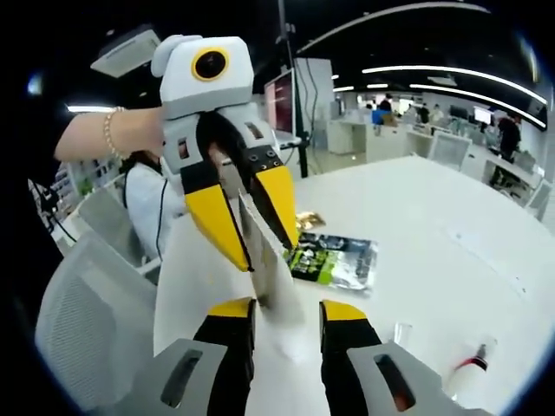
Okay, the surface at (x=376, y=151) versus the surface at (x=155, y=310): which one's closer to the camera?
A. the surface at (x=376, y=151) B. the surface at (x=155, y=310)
B.

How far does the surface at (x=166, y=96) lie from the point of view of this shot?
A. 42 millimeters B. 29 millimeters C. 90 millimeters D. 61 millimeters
C.

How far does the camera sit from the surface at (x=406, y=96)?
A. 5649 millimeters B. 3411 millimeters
B.

